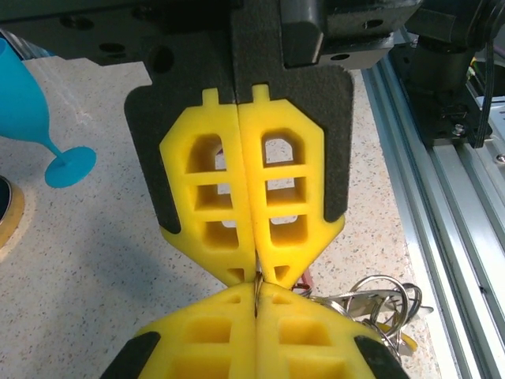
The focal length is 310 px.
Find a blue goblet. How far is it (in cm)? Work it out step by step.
Pixel: (24, 106)
Edge pixels: (6, 137), (46, 104)
Apparent size = √((46 - 6)² + (137 - 104)²) = 52 px
Actual size ≈ 5.6 cm
Depth = focal length · actual size / apparent size = 310 · 5.6 / 52 = 33.4 cm
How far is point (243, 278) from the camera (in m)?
0.09
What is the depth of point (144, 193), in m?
0.38
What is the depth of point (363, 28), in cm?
9.3
